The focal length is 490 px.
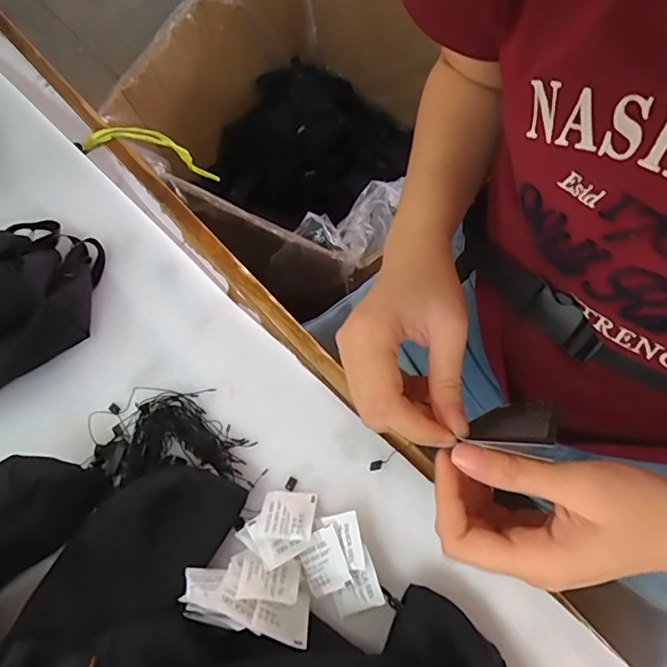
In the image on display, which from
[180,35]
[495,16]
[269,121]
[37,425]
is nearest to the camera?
[495,16]

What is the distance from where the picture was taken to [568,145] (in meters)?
0.24

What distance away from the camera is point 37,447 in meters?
0.44

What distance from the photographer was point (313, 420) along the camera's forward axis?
1.346 ft

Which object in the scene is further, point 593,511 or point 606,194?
point 606,194

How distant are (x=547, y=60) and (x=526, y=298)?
0.478ft

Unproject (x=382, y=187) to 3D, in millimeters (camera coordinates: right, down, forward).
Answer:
(66, -197, 658)

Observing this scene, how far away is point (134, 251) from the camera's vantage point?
1.592 ft

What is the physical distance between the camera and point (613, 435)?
12.82 inches

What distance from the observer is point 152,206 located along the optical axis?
20.15 inches

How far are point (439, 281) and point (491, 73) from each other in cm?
19.8

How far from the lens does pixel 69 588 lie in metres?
0.35

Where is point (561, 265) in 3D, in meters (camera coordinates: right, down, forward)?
(0.132, -0.040, 0.284)

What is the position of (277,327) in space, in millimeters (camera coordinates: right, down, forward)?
(-52, -6, 448)

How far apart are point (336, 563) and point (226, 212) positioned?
0.50m

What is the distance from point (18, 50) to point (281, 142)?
0.52 metres

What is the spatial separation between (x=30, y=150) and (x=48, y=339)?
0.23 metres

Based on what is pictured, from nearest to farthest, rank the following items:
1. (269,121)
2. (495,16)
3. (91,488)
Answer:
(495,16) < (91,488) < (269,121)

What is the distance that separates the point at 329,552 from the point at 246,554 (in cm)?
6.3

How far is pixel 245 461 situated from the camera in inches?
15.86

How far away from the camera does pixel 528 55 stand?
0.25 m

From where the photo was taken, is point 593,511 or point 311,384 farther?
point 311,384

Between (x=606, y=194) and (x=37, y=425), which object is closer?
(x=606, y=194)
